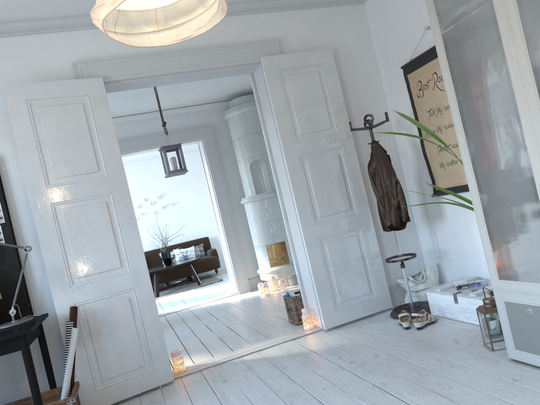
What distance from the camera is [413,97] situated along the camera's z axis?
153 inches

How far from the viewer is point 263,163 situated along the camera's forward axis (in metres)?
6.55

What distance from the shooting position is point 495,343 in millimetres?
2710

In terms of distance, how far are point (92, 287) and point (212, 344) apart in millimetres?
1463

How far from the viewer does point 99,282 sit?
333cm

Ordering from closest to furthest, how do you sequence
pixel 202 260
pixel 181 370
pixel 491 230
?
pixel 181 370
pixel 491 230
pixel 202 260

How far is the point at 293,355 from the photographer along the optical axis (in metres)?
3.48

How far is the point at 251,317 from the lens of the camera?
5124 mm

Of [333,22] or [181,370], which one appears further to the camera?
[333,22]

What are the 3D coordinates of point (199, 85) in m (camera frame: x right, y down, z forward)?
(-0.88, -1.57, 5.83)

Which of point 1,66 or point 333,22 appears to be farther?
point 333,22

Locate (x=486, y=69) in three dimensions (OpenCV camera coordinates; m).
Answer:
(2.18, -1.43, 4.71)

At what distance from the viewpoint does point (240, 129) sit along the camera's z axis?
6.54 metres

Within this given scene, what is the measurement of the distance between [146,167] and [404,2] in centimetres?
774

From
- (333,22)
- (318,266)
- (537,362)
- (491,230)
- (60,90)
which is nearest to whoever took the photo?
(537,362)

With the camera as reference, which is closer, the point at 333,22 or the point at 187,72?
the point at 187,72

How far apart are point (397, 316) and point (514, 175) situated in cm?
190

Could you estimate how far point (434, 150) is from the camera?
380 cm

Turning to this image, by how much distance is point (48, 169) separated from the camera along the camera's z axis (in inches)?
129

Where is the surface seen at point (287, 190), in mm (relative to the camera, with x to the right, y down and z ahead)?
(152, -180, 4016)

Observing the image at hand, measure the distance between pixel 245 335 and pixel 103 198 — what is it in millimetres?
1881

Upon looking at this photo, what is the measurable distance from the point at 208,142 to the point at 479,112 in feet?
12.0

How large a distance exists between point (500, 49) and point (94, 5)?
12.8ft
